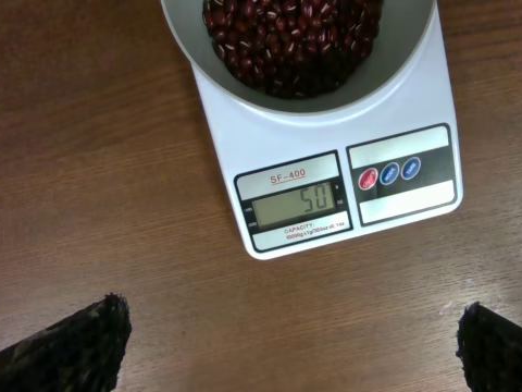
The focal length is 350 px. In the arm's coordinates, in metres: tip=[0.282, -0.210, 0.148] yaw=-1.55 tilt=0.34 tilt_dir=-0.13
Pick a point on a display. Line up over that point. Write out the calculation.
Display: at (308, 200)
Spot straight below the gripper: (287, 222)
Error right in the picture ≈ 0.013 m
Error up in the picture ≈ 0.015 m
Picture right, in the arm's axes = (cos(yaw), sin(yaw)) = (cos(-1.55), sin(-1.55)) = (0.021, -1.000)
Picture up, in the arm's axes = (-sin(yaw), cos(yaw)) = (1.000, 0.021)
Move = error right * picture right + error up * picture up = 0.013 * (0.021, -1.000) + 0.015 * (1.000, 0.021) = (0.015, -0.013) m
Goal = tip + move = (0.282, -0.210) + (0.015, -0.013) = (0.297, -0.223) m
Distance to move = sqrt(0.015^2 + (-0.013)^2) = 0.01985 m
Lined up before moving (within 0.02 m)? 0.01985 < 0.02, so yes
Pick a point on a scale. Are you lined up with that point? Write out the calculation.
Scale: at (342, 174)
Spot straight below the gripper: (287, 222)
Error right in the picture ≈ 0.035 m
Error up in the picture ≈ 0.031 m
Picture right, in the arm's axes = (cos(yaw), sin(yaw)) = (cos(-1.55), sin(-1.55)) = (0.021, -1.000)
Picture up, in the arm's axes = (-sin(yaw), cos(yaw)) = (1.000, 0.021)
Move = error right * picture right + error up * picture up = 0.035 * (0.021, -1.000) + 0.031 * (1.000, 0.021) = (0.032, -0.034) m
Goal = tip + move = (0.282, -0.210) + (0.032, -0.034) = (0.314, -0.244) m
Distance to move = sqrt(0.032^2 + (-0.034)^2) = 0.047 m
Lined up (within 0.02 m)? 0.047 >= 0.02, so no
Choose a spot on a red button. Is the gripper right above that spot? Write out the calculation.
Red button: at (369, 178)
Spot straight below the gripper: (287, 222)
Error right in the picture ≈ 0.053 m
Error up in the picture ≈ 0.029 m
Picture right, in the arm's axes = (cos(yaw), sin(yaw)) = (cos(-1.55), sin(-1.55)) = (0.021, -1.000)
Picture up, in the arm's axes = (-sin(yaw), cos(yaw)) = (1.000, 0.021)
Move = error right * picture right + error up * picture up = 0.053 * (0.021, -1.000) + 0.029 * (1.000, 0.021) = (0.030, -0.052) m
Goal = tip + move = (0.282, -0.210) + (0.030, -0.052) = (0.312, -0.262) m
Distance to move = sqrt(0.030^2 + (-0.052)^2) = 0.060 m
Lined up (within 0.02 m)? 0.060 >= 0.02, so no
